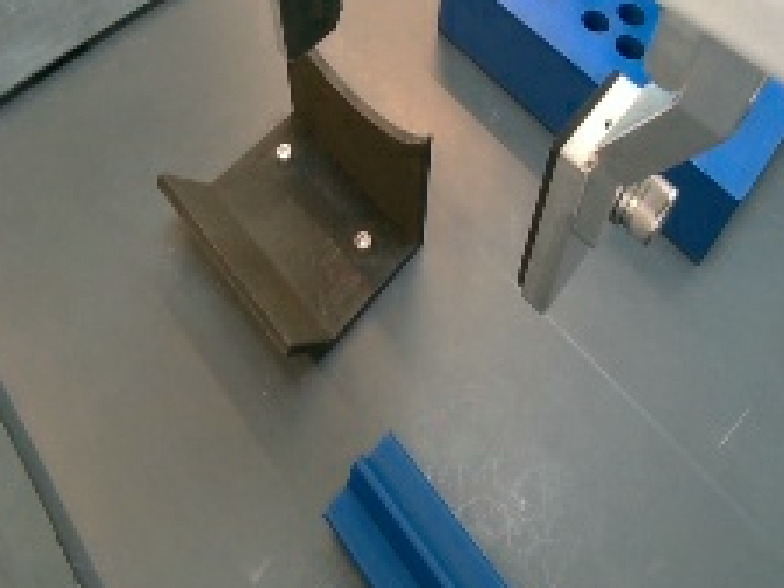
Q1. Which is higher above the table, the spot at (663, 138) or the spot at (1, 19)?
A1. the spot at (663, 138)

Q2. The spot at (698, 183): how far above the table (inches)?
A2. 1.7 inches

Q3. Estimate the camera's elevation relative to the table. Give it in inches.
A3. 11.3 inches

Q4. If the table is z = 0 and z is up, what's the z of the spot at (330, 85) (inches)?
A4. 2.2 inches

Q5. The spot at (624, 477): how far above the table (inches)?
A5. 0.0 inches

